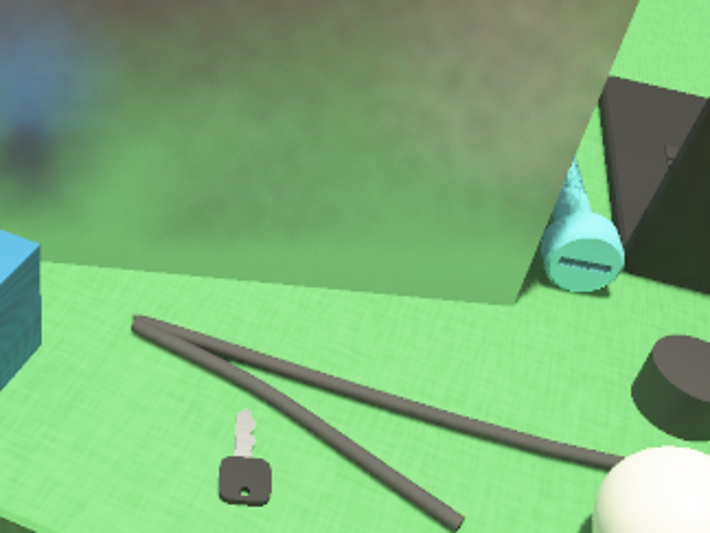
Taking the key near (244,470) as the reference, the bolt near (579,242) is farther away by 11.2 cm.
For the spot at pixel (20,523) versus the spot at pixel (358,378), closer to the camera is the spot at pixel (20,523).
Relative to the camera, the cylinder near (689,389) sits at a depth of 39.3 cm.
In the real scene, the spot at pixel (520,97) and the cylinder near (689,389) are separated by 14.1 cm, point to point.
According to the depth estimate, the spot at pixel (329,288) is 43.4 cm from the camera.
